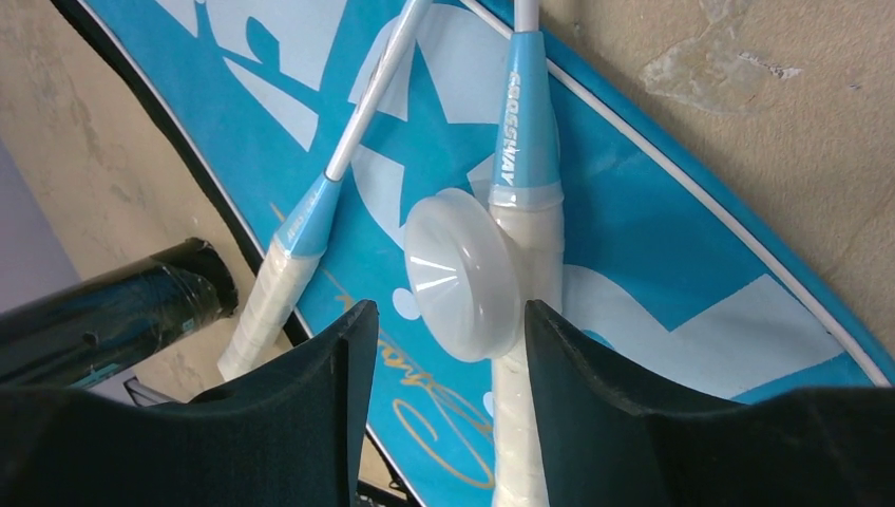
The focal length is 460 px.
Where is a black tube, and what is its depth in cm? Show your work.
Pixel: (79, 335)
Edge pixels: (95, 278), (130, 366)
Size in the image = √((130 − 95)² + (366 − 278)²) = 95 px
Actual size ≈ 6.2 cm
Distance from the camera = focal length × actual size / size in the image = 460 × 6.2 / 95 = 30.0 cm
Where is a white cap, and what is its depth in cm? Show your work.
Pixel: (461, 271)
Edge pixels: (441, 193), (484, 358)
Size in the image = √((484 − 441)² + (358 − 193)²) = 171 px
Actual size ≈ 5.8 cm
Distance from the camera = focal length × actual size / size in the image = 460 × 5.8 / 171 = 15.6 cm
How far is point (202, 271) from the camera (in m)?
0.33
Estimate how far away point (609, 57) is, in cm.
13.6
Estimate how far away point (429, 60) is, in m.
0.16
